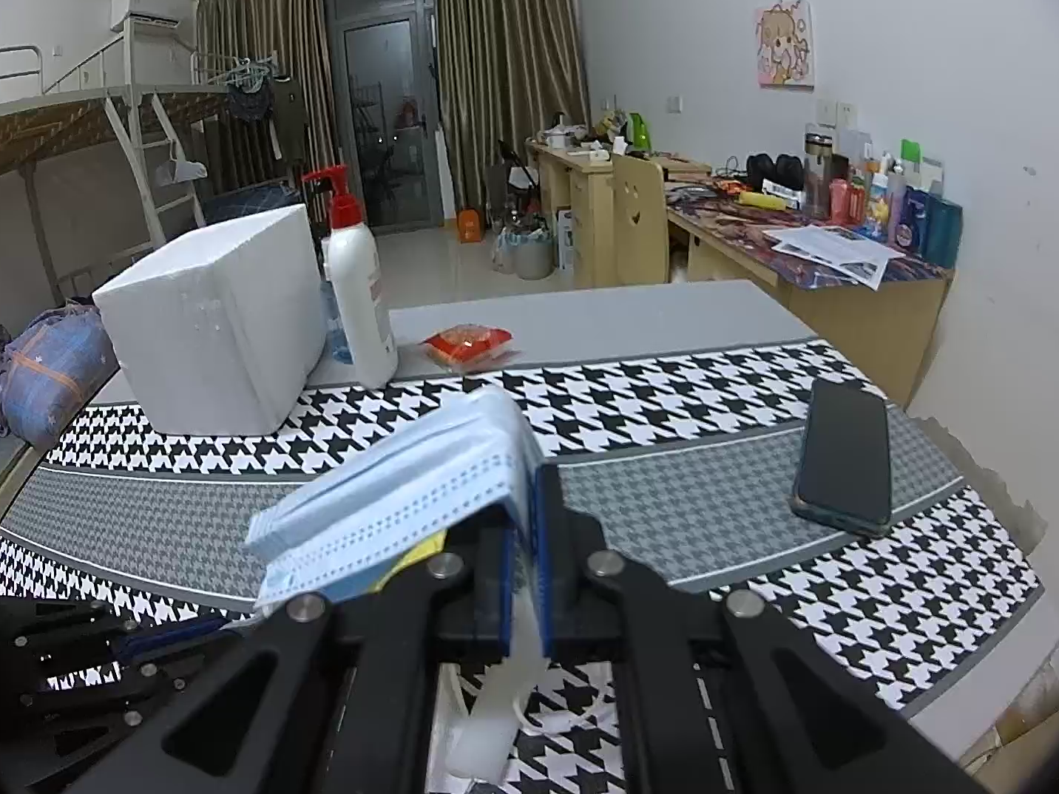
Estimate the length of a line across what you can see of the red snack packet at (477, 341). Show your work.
Real size ≈ 7.8 cm
Opposite edges: (431, 357), (508, 332)
Size in the image = √((508 - 431)² + (357 - 332)²) = 81 px
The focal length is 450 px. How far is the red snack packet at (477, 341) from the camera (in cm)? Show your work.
Depth = focal length · real size / size in the image = 450 · 7.8 / 81 = 43.3 cm
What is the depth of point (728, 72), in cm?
138.9
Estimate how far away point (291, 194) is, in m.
3.15
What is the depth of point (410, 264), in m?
3.07
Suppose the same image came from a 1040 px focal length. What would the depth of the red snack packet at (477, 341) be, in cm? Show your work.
Depth = focal length · real size / size in the image = 1040 · 7.8 / 81 = 100.1 cm
